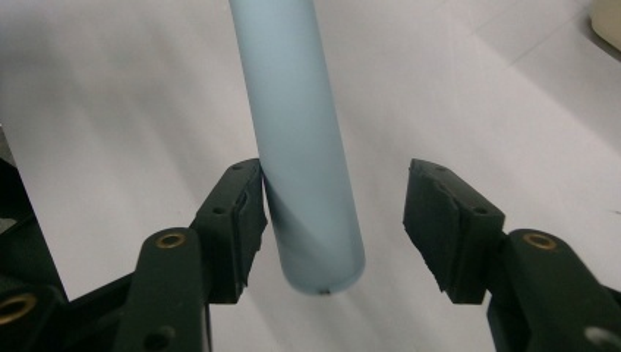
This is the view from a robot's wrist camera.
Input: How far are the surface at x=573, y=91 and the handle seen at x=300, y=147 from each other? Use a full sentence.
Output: The real-world distance between the surface at x=573, y=91 and the handle seen at x=300, y=147 is approximately 18.0 cm.
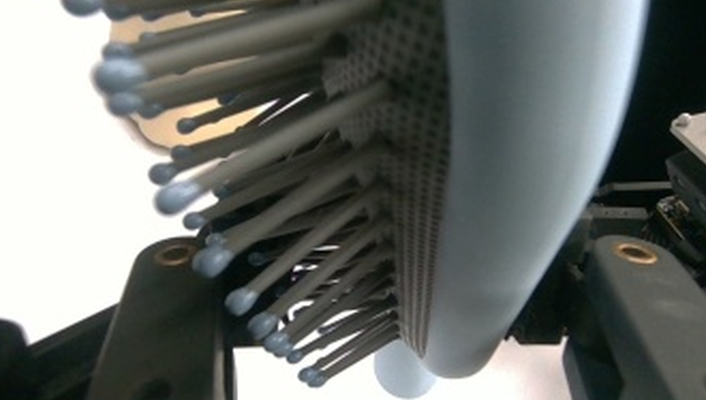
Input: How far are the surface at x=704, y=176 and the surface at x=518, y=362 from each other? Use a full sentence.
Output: The real-world distance between the surface at x=704, y=176 and the surface at x=518, y=362 is approximately 17.8 cm.
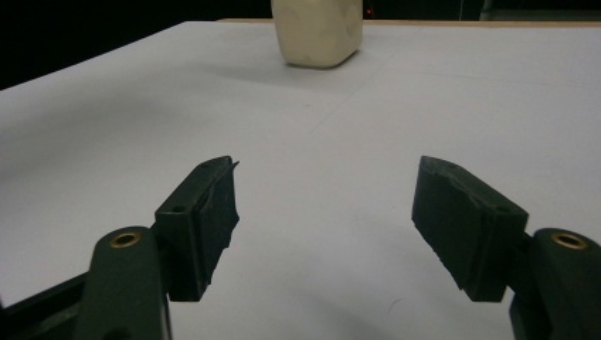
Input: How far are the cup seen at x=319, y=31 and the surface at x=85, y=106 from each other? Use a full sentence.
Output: The real-world distance between the cup seen at x=319, y=31 and the surface at x=85, y=106 is approximately 28.4 cm.
